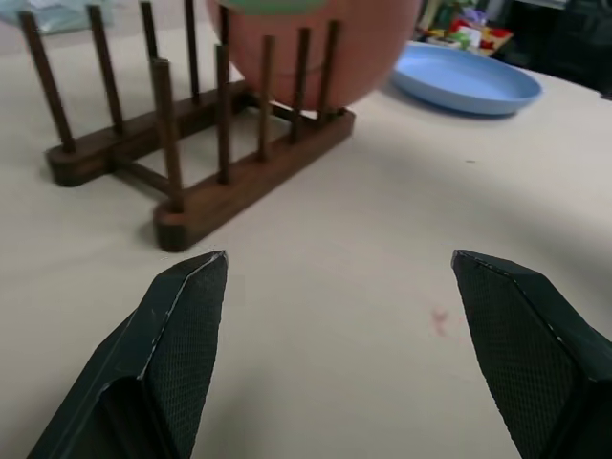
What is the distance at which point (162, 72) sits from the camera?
161mm

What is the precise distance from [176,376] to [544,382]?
6.5 centimetres

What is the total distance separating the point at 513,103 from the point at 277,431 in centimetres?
42.4

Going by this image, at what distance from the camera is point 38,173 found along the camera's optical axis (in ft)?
0.82

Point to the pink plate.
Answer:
(321, 54)

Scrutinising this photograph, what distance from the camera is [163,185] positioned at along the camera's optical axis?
236 millimetres

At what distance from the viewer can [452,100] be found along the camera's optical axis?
411 millimetres

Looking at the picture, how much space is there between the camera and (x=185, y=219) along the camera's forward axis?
205 millimetres

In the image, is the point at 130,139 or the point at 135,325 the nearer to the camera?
the point at 135,325

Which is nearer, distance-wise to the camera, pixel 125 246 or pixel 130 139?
pixel 125 246

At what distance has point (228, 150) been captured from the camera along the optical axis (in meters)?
0.22

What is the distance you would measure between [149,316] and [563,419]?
0.07 m

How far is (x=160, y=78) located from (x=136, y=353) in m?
0.14

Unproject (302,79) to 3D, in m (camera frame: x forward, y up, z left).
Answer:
(0.257, 0.103, 0.003)

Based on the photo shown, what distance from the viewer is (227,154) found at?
0.22 m

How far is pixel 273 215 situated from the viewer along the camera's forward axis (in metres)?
0.25

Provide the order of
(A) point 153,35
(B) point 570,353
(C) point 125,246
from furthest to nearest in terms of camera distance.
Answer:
(A) point 153,35, (C) point 125,246, (B) point 570,353

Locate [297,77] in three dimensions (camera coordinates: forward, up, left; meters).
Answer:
(0.257, 0.105, 0.006)
